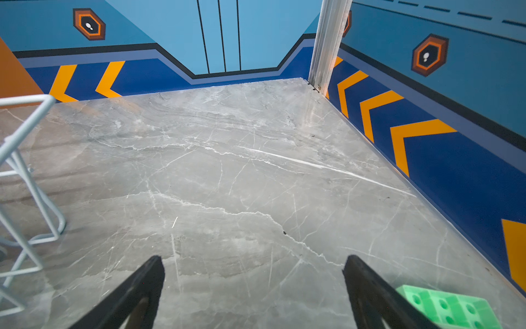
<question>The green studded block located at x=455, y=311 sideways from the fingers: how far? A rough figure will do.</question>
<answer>Looks like 15cm right.</answer>
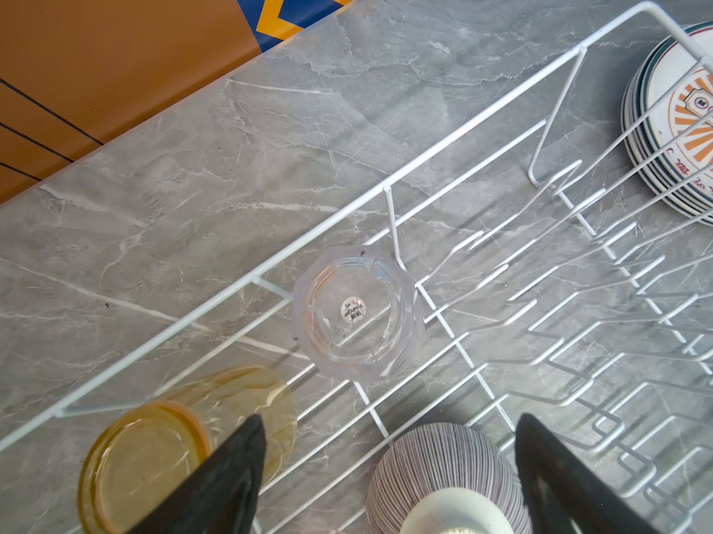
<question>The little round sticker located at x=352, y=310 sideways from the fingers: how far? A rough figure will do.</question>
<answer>Looks like 2cm left.</answer>
